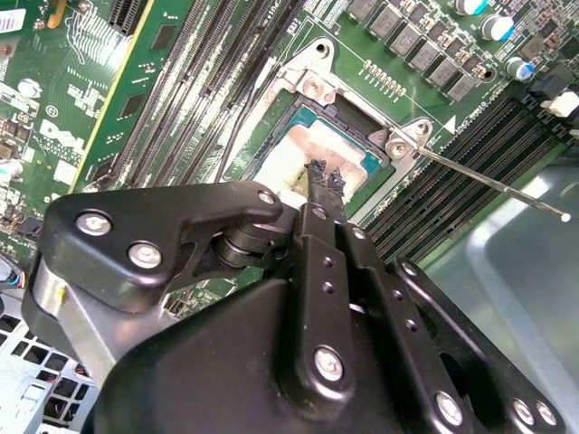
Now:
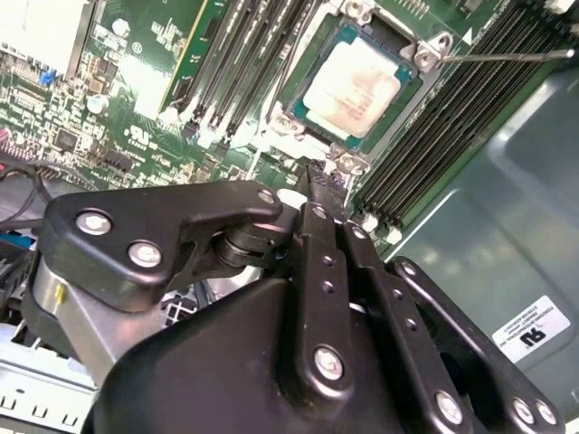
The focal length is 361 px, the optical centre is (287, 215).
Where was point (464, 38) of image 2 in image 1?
[446, 126]
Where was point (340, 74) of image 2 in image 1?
[295, 160]
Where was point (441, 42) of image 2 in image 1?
[419, 127]
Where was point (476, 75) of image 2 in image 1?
hidden
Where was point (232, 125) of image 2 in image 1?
hidden
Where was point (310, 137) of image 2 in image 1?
hidden
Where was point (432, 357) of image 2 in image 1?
on the gripper
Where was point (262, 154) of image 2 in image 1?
hidden
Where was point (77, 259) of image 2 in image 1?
on the gripper
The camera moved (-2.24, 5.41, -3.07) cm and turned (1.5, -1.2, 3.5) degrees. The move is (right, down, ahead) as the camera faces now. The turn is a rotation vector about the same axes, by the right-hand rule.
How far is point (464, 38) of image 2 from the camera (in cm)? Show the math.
Same point in image 1: (446, 126)
Lens distortion: small
With the camera's turn undone = (446, 126) rotated by (-1.5, 1.2, -3.5) degrees = (449, 125)
Disparity in y = 125 - 38 = 87 px
Pixels from centre = 125 - 215 = -90 px
Depth = (focal length * move down - pixels from centre * move ahead) / disparity = (361 * 5.41 - (-90) * (-3.07)) / 87 = (1953.01 - 276.3) / 87 = 1676.71 / 87 = 19.3 cm
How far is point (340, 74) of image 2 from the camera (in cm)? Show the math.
Same point in image 1: (295, 160)
Lens distortion: small
With the camera's turn undone = (295, 160) rotated by (-1.5, 1.2, -3.5) degrees = (299, 169)
Disparity in y = 169 - 74 = 95 px
Pixels from centre = 169 - 215 = -46 px
Depth = (focal length * move down - pixels from centre * move ahead) / disparity = (361 * 5.41 - (-46) * (-3.07)) / 95 = (1953.01 - 141.22) / 95 = 1811.79 / 95 = 19.1 cm
